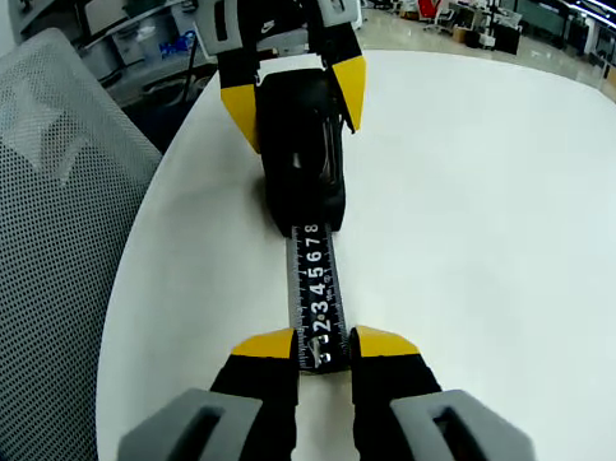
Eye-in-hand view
How much jaw opening does the tape measure at (318, 315) require?
(a) 1.4 centimeters
(b) 4.2 centimeters
(c) 2.5 centimeters
(c)
Distance of the tape measure at (318, 315) from the lens?
(a) 3.8 centimeters
(b) 12.4 centimeters
(c) 6.8 centimeters
(d) 2.1 centimeters
(b)
